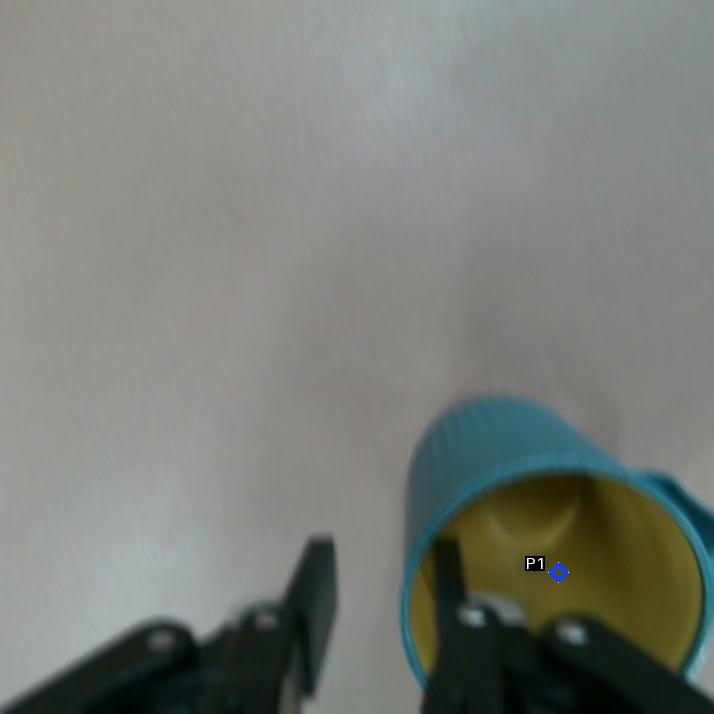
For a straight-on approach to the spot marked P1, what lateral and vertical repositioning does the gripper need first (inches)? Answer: The move is 2.5 inches right and 1.0 inches down.
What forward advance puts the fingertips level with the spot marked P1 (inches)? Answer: 1.9 inches or so.
